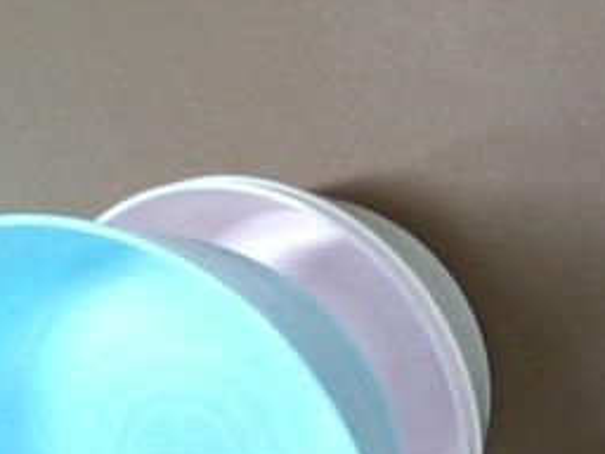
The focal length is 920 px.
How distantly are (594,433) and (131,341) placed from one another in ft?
0.39

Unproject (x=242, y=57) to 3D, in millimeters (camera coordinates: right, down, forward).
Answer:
(-16, -48, 268)

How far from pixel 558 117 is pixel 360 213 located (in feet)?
0.20

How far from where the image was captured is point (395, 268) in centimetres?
23.8

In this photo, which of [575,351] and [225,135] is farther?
[225,135]

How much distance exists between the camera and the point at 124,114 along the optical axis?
11.46 inches

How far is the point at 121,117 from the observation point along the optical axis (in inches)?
11.49

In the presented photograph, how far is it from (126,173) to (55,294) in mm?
96

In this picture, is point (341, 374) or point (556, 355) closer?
point (341, 374)

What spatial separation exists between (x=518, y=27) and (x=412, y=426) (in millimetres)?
107

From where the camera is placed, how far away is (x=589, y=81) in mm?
221

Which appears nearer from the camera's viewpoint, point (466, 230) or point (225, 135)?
point (466, 230)

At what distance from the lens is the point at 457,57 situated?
237 mm

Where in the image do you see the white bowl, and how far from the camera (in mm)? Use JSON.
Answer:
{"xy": [454, 327], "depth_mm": 233}

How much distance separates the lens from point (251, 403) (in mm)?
200

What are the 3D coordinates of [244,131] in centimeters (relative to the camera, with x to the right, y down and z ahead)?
(-1.6, -2.8, 27.1)

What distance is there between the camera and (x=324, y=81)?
0.842 ft

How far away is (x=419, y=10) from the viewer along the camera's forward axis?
0.789 feet

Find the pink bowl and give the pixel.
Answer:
[367, 339]
